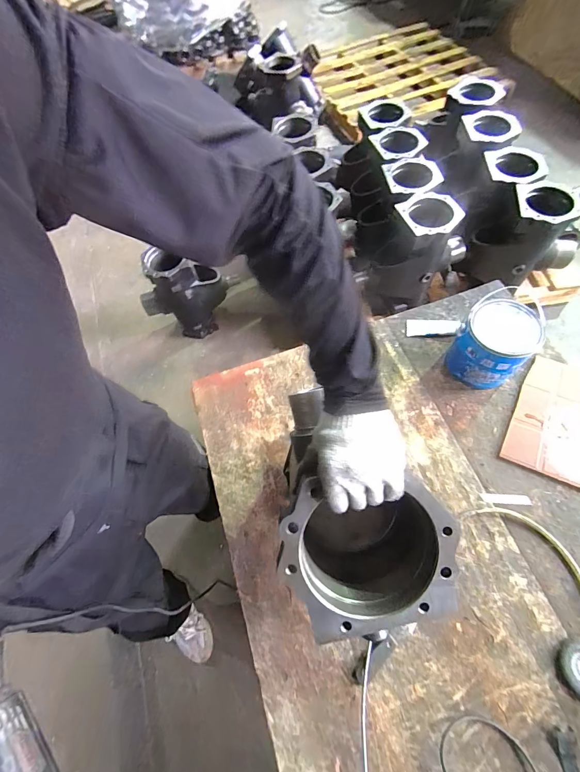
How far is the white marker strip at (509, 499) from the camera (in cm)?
73.9
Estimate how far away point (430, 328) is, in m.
0.922
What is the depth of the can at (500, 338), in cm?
79.4
